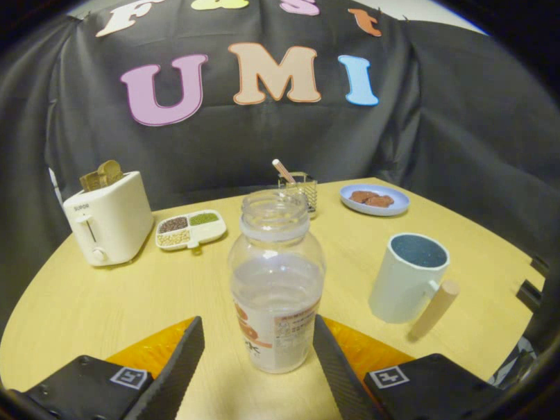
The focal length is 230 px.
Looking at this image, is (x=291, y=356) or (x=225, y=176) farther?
(x=225, y=176)

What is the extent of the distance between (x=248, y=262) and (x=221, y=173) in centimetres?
71.1

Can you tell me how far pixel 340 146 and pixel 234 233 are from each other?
63.3 centimetres

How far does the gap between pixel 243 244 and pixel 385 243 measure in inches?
14.20

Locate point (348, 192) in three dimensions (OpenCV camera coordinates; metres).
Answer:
(0.199, -0.061, 0.637)

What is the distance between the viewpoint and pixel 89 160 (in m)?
0.58

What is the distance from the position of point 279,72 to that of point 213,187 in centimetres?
55.3

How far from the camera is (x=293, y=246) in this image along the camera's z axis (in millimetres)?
121

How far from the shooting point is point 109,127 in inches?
22.57

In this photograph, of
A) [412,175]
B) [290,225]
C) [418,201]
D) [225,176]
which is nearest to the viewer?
[290,225]

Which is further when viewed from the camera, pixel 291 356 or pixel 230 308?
pixel 230 308

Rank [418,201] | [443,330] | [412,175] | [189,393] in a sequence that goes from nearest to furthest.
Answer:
[189,393] → [443,330] → [418,201] → [412,175]

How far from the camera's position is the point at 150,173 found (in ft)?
2.28

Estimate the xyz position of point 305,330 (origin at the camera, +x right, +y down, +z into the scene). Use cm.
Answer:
(2.0, 9.8, 14.0)

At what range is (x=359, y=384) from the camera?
2.31 inches

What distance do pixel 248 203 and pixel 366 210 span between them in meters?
0.45

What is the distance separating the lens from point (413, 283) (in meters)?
0.19

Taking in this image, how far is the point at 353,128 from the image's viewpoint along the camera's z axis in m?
0.85

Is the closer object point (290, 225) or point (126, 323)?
point (290, 225)

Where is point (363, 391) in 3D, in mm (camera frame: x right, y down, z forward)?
(34, 76, 53)

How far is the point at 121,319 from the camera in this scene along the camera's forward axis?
0.23 meters

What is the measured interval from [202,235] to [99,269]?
0.24 m

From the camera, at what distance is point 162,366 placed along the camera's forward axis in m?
0.07
